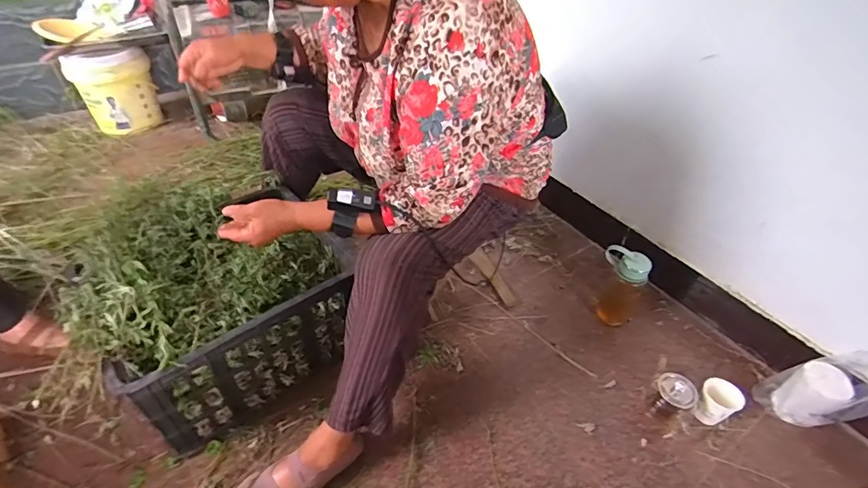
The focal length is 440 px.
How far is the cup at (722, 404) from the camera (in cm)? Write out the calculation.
Edges: (726, 380), (707, 425)
Real size: about 10.3 cm
Size in the image = sqrt((726 - 707)^2 + (425 - 380)^2) = 49 px
Distance = focal length * real size / size in the image = 440 * 10.3 / 49 = 92.5 cm
